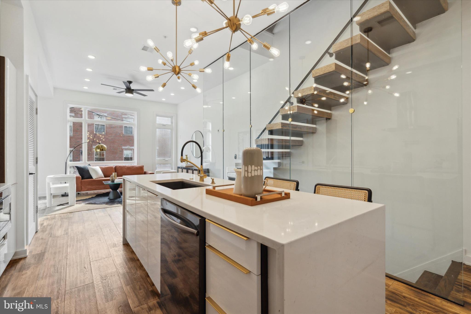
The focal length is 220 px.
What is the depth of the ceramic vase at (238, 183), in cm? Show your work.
Edge pixels: (237, 168), (237, 194)
True size ≈ 15.6 cm
Size in pixels = 194 - 168 = 26 px
Distance = focal length · true size / size in pixels = 220 · 15.6 / 26 = 132.0 cm
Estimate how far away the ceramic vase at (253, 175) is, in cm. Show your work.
Edge pixels: (252, 147), (252, 197)
True size ≈ 26.9 cm
Size in pixels = 197 - 147 = 50 px
Distance = focal length · true size / size in pixels = 220 · 26.9 / 50 = 118.4 cm
